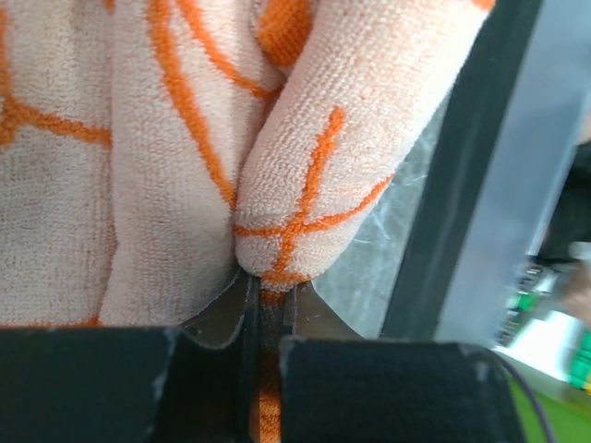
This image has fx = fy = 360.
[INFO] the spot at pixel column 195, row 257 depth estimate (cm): 11.1
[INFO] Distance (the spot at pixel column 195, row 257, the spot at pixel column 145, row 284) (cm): 1.7
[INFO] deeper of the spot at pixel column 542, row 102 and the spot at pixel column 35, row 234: spot at pixel column 542, row 102
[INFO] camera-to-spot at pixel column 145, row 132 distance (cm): 9.6
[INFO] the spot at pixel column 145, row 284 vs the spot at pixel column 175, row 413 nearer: spot at pixel column 175, row 413
